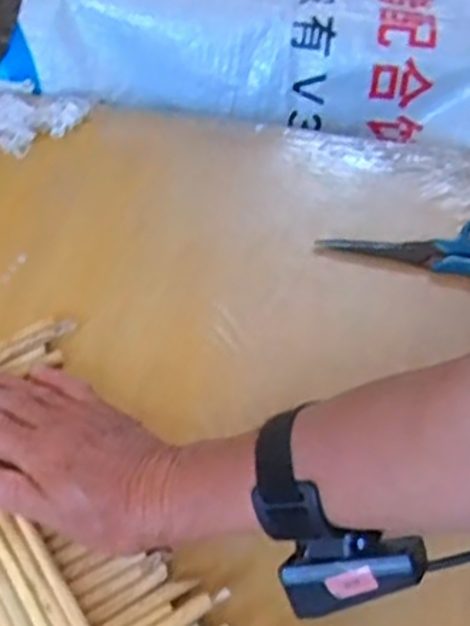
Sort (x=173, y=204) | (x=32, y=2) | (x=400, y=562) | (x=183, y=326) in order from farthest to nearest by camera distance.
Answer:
1. (x=32, y=2)
2. (x=173, y=204)
3. (x=183, y=326)
4. (x=400, y=562)

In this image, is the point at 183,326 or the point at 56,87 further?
the point at 56,87

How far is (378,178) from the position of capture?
666mm

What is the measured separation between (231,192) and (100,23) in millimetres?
227

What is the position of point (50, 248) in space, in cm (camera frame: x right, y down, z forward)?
(-13.3, -4.7, 59.9)

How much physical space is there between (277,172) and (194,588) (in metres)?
0.326

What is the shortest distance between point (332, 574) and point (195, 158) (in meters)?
0.354

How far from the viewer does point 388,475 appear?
0.367 m

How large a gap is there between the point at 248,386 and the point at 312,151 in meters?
0.231

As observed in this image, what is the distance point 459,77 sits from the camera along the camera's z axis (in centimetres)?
69.9

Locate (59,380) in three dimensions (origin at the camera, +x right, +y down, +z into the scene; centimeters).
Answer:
(-10.6, 4.0, 51.0)

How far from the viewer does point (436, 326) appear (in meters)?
0.571

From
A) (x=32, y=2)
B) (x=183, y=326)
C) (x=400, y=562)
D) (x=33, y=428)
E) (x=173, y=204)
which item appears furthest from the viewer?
(x=32, y=2)

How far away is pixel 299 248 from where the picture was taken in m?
0.616

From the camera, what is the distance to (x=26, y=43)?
2.371ft

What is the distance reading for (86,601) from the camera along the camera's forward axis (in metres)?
0.438

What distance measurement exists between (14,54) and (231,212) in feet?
0.890

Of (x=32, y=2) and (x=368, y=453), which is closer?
(x=368, y=453)

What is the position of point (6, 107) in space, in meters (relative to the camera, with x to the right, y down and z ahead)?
(-0.186, -0.167, 0.663)

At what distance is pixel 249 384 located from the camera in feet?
1.792

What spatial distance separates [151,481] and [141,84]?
43.2cm

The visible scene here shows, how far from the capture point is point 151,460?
0.453 meters
